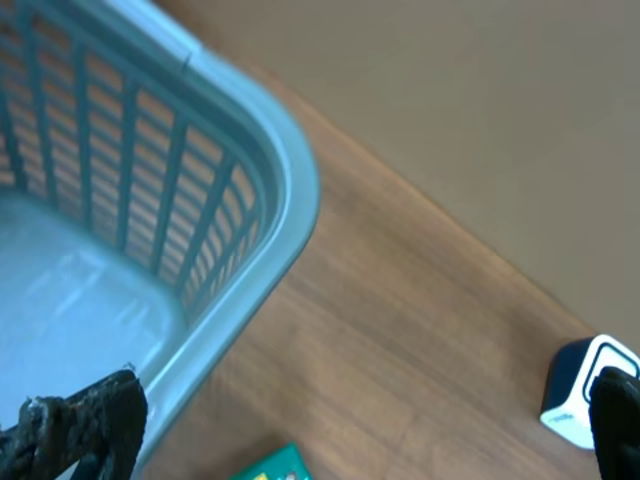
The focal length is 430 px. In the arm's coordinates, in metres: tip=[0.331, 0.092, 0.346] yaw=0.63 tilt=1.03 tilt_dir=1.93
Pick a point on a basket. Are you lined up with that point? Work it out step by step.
Basket: pixel (248, 174)
Where the gripper would land if it went straight down: (198, 461)
Gap right in the image: about -0.022 m, after correcting for the viewing angle (in raw pixels, the point is right of the landing spot)
Gap up in the image: about 0.134 m
Image right, in the arm's axes = (cos(yaw), sin(yaw)) = (cos(0.63), sin(0.63)) = (0.808, 0.589)
Image up, in the arm's axes = (-sin(yaw), cos(yaw)) = (-0.589, 0.808)
Move = gap right * image right + gap up * image up = -0.022 * (0.808, 0.589) + 0.134 * (-0.589, 0.808) = (-0.097, 0.095) m
New position = tip + move = (0.331, 0.092) + (-0.097, 0.095) = (0.234, 0.187) m
Length of the move = sqrt((-0.097)^2 + 0.095^2) = 0.136 m
Lined up (within 0.02 m)? 0.136 >= 0.02, so no
